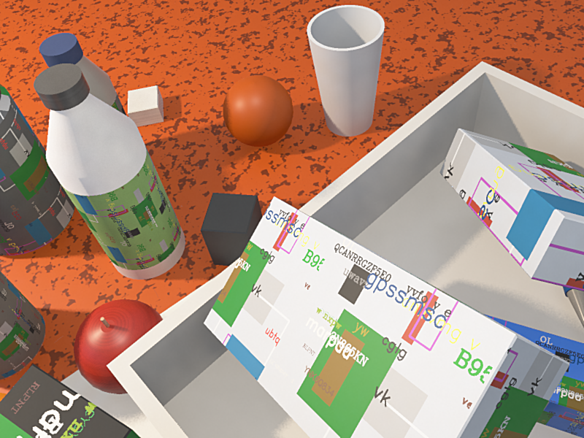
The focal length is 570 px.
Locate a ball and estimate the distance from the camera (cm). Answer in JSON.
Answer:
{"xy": [258, 111], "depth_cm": 50.7}

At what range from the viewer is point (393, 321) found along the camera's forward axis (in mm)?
265

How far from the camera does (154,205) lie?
0.428 m

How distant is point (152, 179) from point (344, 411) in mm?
232

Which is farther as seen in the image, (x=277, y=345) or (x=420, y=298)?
(x=277, y=345)

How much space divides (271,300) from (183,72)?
0.397 m

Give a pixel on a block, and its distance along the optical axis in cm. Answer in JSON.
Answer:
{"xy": [145, 106], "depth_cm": 58.1}

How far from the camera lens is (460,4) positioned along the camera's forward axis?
2.183ft

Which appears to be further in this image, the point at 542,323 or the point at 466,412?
the point at 542,323

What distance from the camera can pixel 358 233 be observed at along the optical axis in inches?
18.63

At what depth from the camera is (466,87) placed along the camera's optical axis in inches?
18.35

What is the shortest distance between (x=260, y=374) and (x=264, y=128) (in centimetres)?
26.2

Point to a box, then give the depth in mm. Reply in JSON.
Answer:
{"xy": [523, 204], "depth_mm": 334}

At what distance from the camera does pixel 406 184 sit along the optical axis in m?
0.489

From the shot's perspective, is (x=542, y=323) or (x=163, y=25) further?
(x=163, y=25)

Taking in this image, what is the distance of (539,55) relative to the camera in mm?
595

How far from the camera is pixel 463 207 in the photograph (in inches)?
18.95

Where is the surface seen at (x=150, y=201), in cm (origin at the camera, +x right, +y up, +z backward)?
(-10.5, 1.3, -42.2)

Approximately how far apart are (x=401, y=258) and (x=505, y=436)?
0.217m

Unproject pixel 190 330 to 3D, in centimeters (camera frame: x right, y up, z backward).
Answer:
(-6.7, -7.3, -37.4)
